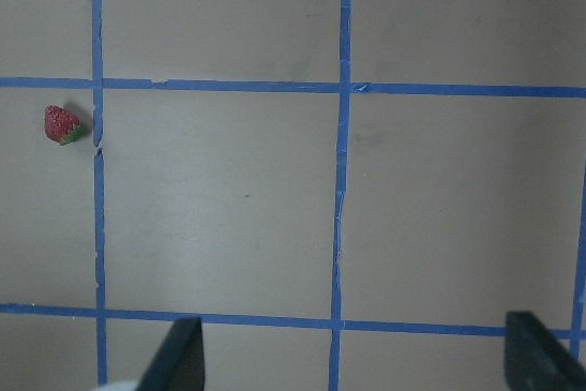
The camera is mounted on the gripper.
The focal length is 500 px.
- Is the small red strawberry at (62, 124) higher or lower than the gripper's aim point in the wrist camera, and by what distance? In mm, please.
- Up 47mm.
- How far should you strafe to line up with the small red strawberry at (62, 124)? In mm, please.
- Left 253mm.
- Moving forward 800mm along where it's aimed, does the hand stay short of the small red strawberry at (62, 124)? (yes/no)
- No.
